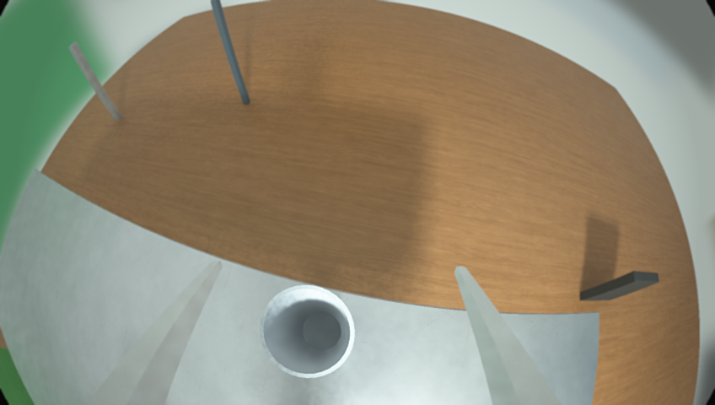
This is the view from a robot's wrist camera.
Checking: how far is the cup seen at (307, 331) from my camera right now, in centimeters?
Approximately 24.7 centimeters

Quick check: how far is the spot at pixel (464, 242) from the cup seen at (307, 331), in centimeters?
Approximately 110.3 centimeters

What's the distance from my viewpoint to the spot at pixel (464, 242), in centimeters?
Approximately 117.5 centimeters

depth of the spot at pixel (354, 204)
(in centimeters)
Approximately 126.6 centimeters

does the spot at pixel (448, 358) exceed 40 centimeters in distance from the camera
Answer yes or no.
No

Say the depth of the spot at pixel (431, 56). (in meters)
Approximately 2.078 meters

